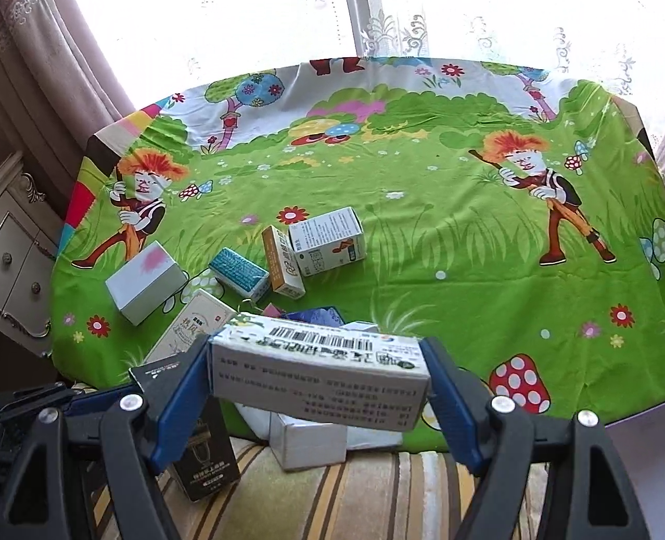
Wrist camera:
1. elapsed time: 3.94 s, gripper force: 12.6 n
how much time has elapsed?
3.94 s
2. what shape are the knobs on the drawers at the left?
round
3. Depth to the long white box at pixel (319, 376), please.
Roughly 97 mm from the viewpoint.
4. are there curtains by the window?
yes, there are curtains hanging at the window.
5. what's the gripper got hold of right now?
a white box with a barcode
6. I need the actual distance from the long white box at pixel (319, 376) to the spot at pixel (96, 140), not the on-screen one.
About 550 mm apart.
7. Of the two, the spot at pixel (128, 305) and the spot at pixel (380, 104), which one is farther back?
That would be the spot at pixel (380, 104).
